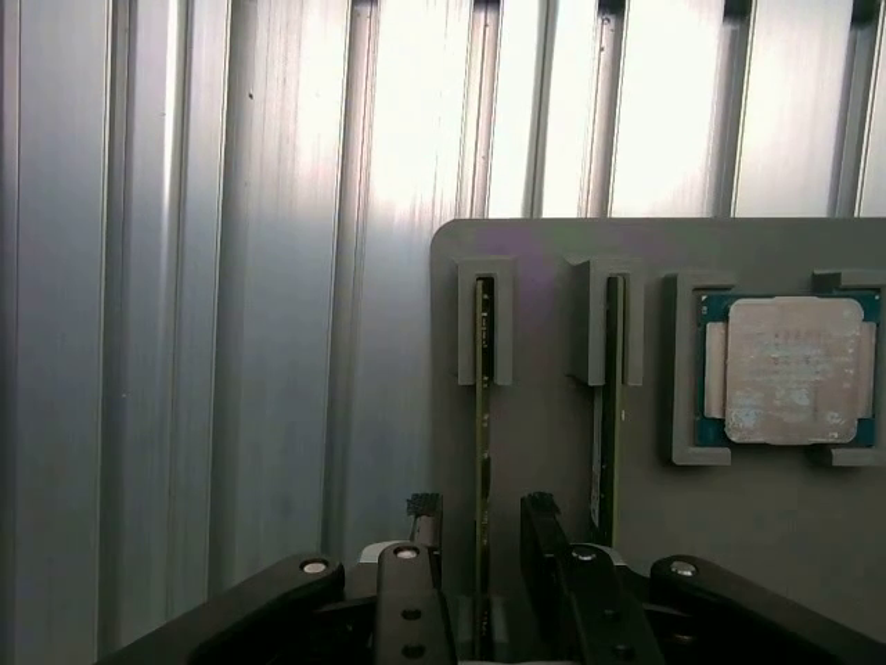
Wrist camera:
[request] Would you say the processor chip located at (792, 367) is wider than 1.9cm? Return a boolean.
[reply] True
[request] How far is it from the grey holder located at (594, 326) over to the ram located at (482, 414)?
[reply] Roughly 4.0cm.
